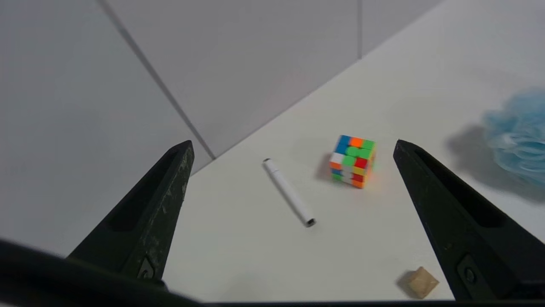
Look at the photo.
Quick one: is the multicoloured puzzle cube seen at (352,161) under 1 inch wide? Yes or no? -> No.
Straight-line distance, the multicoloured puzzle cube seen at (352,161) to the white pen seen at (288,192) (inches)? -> 4.8
